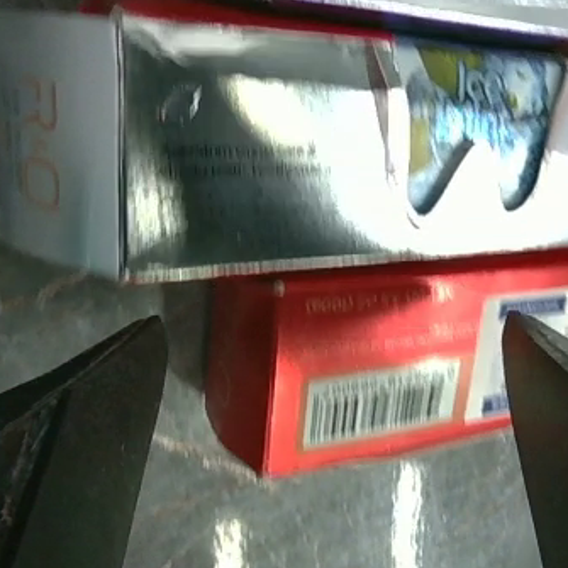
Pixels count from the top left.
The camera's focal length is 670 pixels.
**Measure the sideways offset of the red toothpaste carton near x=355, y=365 from the jaws. I need it in cm.**
right by 0.5 cm

